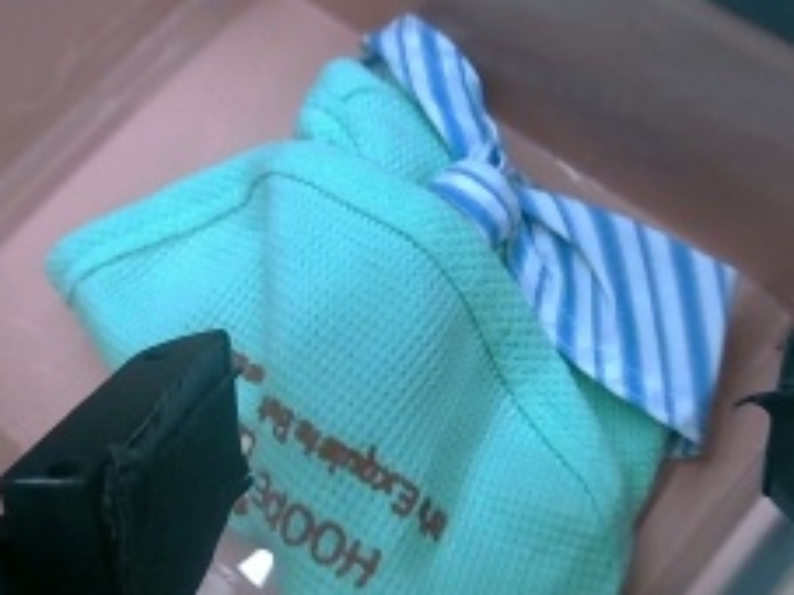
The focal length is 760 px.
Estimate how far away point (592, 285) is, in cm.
19.2
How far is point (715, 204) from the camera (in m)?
0.20
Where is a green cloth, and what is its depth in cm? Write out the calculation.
Pixel: (452, 467)
Opposite edges: (234, 528), (525, 304)
Size in pixels = sqrt((525 - 234)^2 + (528 - 304)^2) = 367 px
Physical size: about 8.7 cm
Depth = focal length * physical size / size in pixels = 760 * 8.7 / 367 = 18.0 cm
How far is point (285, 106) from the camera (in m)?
0.25
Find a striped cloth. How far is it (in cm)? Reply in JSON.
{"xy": [627, 295], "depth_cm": 18.9}
